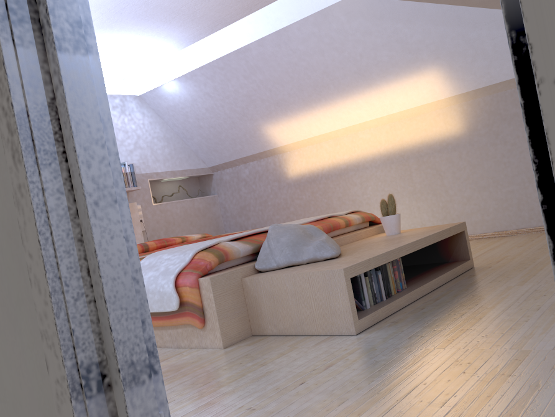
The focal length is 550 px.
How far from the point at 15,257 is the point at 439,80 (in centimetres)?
414

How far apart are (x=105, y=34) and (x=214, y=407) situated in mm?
3824

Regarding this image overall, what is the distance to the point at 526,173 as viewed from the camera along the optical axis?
4641 millimetres

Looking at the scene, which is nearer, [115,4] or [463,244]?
[463,244]

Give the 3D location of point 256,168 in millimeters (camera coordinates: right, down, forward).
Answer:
(-251, -477, 6568)

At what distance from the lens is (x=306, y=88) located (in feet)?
17.7

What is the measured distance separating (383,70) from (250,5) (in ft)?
4.27

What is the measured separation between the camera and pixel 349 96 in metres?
5.30

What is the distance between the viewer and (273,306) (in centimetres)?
276

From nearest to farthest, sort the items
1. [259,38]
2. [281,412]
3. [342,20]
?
1. [281,412]
2. [342,20]
3. [259,38]

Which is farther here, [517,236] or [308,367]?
[517,236]

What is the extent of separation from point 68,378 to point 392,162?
4.71 meters

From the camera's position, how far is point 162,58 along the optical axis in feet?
18.7

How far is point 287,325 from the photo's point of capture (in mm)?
2713

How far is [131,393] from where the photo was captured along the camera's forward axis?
1087 millimetres

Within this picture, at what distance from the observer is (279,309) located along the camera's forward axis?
8.96ft

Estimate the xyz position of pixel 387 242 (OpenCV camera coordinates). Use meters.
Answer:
(0.65, 0.20, 3.25)

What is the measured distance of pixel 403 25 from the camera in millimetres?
4515

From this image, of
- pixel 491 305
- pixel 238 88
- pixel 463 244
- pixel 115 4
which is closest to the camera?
pixel 491 305

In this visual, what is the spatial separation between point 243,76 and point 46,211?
471 centimetres

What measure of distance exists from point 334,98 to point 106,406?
463cm

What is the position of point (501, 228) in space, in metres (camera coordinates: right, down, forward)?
(1.98, 0.18, 4.84)

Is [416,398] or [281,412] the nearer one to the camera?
[416,398]
